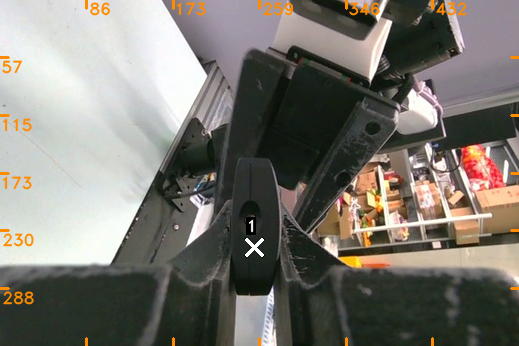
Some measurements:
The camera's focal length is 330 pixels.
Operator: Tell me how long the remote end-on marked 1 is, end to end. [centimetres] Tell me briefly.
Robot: 4.1 centimeters or so.
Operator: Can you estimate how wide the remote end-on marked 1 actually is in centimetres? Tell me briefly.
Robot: Best guess: 1.4 centimeters.
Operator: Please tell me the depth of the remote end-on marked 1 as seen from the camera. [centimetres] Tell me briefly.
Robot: Maybe 8.8 centimeters.
